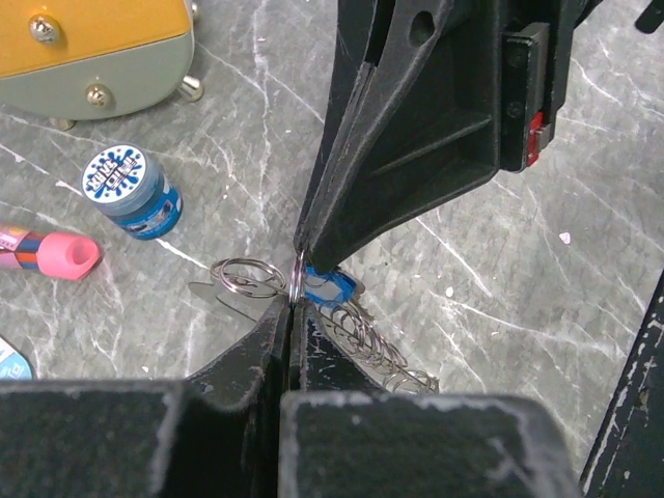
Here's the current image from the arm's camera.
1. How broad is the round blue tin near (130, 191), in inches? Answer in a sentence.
The real-world width of the round blue tin near (130, 191) is close to 2.4 inches.
